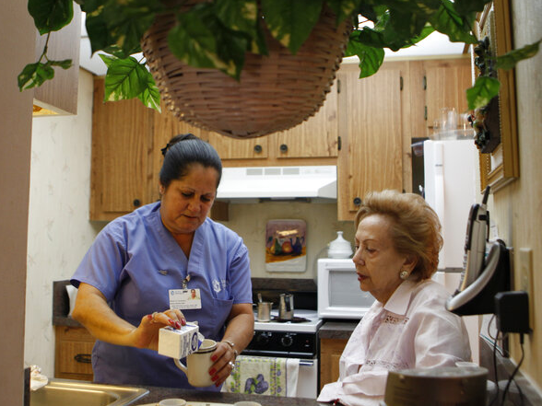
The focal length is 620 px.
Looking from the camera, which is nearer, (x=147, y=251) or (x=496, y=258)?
(x=496, y=258)

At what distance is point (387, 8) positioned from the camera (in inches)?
35.7

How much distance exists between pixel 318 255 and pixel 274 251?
12.0 inches

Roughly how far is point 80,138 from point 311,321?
199 centimetres

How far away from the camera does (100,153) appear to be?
14.0ft

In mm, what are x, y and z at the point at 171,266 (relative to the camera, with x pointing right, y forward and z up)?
(-318, 1975, -202)

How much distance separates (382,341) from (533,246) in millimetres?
809

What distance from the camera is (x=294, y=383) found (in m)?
3.26

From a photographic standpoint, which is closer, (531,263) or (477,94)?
(477,94)

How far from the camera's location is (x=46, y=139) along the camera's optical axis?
12.4 ft

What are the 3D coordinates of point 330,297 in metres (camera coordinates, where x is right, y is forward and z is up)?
(0.33, 3.54, -0.53)

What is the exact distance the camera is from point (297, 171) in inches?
155

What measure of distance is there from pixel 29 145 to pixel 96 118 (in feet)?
10.8

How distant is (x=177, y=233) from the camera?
202 centimetres

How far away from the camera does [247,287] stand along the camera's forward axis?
2.13 m

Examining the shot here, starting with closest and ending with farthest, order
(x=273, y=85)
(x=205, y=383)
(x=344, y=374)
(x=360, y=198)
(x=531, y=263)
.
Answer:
(x=273, y=85), (x=531, y=263), (x=205, y=383), (x=344, y=374), (x=360, y=198)

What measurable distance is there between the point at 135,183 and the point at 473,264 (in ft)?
10.8

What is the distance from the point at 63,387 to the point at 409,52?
114 inches

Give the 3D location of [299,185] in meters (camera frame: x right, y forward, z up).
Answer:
(0.17, 3.81, 0.11)

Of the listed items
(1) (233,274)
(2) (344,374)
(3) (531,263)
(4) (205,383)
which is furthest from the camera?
(1) (233,274)

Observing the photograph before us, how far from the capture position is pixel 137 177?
165 inches

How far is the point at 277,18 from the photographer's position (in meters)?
0.67

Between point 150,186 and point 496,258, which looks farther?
point 150,186
